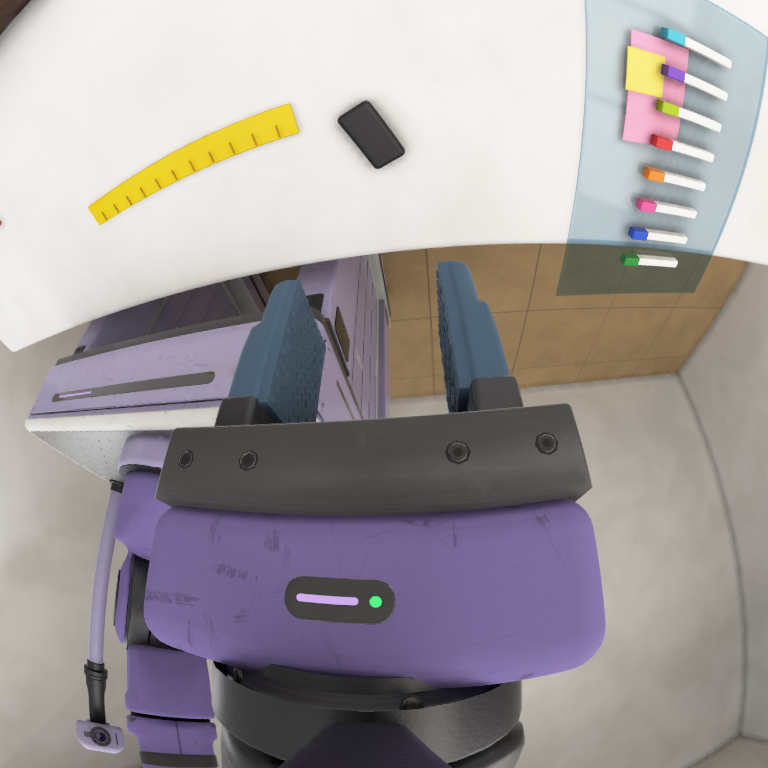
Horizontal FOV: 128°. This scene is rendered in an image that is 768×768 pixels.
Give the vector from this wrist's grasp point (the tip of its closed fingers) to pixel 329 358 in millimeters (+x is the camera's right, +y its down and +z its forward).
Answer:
(-58, 0, 253)

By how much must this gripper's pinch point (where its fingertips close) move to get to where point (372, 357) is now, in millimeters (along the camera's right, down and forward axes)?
(-27, -42, 786)

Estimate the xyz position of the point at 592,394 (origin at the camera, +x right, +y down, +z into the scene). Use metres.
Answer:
(1.291, 0.065, 1.863)

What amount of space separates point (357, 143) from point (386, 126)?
32 millimetres

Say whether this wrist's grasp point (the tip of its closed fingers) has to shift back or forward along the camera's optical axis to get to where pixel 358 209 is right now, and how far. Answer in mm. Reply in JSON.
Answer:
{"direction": "forward", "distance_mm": 215}

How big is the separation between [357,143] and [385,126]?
31mm

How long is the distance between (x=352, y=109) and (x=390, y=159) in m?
0.06

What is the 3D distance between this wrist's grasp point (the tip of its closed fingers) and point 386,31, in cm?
27.8

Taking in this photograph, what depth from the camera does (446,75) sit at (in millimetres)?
218

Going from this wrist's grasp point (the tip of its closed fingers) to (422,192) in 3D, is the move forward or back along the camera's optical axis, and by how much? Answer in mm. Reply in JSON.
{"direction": "forward", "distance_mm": 197}

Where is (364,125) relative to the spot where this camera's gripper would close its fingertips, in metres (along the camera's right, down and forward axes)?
(-0.014, -0.208, 0.124)

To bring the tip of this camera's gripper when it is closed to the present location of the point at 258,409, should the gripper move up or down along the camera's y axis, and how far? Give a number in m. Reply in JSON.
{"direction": "down", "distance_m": 0.035}

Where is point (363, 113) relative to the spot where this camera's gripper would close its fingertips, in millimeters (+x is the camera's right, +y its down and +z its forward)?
(-15, -214, 114)

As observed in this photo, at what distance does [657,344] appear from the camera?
1596 millimetres

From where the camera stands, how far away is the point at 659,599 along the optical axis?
1.12 meters

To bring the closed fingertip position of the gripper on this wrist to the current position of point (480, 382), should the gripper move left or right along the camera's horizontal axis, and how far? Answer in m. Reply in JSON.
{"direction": "right", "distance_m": 0.026}

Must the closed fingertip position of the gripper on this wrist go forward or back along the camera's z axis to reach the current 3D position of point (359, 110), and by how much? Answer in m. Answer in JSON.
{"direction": "forward", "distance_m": 0.112}

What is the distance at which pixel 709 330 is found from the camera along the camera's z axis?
1434 millimetres

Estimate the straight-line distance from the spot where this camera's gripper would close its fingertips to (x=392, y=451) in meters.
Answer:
0.08

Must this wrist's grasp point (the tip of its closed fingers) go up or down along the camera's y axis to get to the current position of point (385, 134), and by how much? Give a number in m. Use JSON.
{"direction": "up", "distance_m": 0.202}
